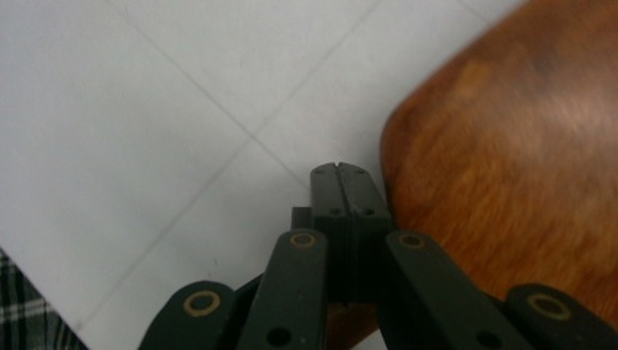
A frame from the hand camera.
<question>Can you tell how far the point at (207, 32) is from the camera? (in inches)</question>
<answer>5.2 inches.</answer>
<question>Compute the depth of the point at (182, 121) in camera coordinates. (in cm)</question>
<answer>13.1 centimeters.</answer>
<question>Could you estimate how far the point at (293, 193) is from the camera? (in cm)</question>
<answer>12.4 centimeters.</answer>
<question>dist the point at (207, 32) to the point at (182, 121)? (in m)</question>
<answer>0.039 meters.</answer>
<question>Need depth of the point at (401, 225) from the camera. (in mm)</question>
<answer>89 millimeters.</answer>
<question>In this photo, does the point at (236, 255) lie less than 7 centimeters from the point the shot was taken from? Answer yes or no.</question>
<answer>No.</answer>
